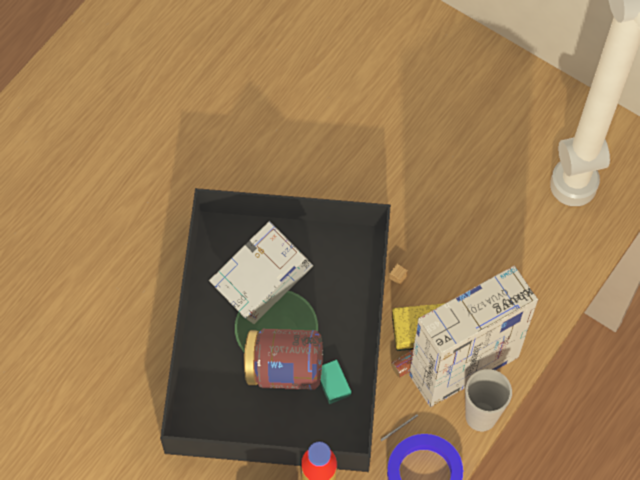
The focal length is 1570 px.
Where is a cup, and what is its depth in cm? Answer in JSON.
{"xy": [486, 398], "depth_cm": 230.8}
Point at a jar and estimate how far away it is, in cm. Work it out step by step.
Pixel: (283, 358)
Endpoints: (245, 357), (321, 360)
Span in pixels = √((321 − 245)² + (360 − 357)²) = 76 px
Real span ≈ 10.8 cm
Distance from the camera = focal length × real span / span in pixels = 1570 × 10.8 / 76 = 223.1 cm
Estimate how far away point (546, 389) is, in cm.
316.0
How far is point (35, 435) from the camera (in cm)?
230.3
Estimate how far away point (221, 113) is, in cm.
253.5
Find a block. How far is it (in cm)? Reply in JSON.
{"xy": [398, 274], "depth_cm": 239.4}
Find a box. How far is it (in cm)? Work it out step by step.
Pixel: (261, 273)
Endpoints: (231, 303), (290, 243)
Span in pixels = √((290 − 231)² + (303 − 243)²) = 84 px
Real span ≈ 12.3 cm
Distance from the camera = focal length × real span / span in pixels = 1570 × 12.3 / 84 = 229.9 cm
